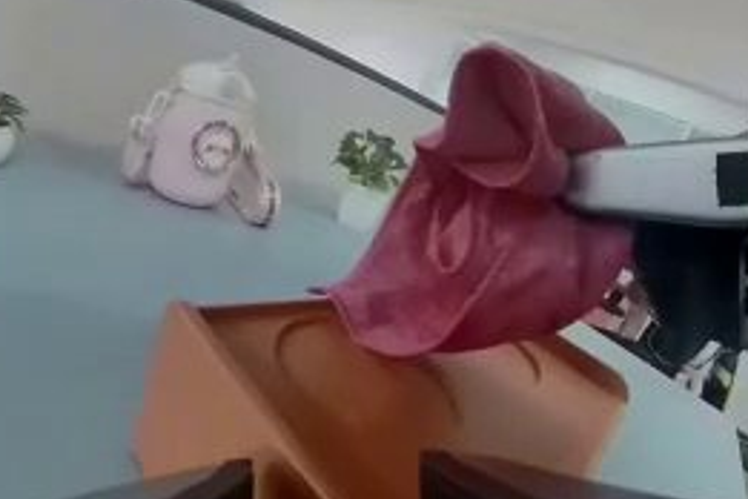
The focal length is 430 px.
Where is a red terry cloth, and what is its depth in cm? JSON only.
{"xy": [477, 259], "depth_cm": 16.7}
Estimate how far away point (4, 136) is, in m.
0.364
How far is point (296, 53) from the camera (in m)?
0.701
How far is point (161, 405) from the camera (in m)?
0.136
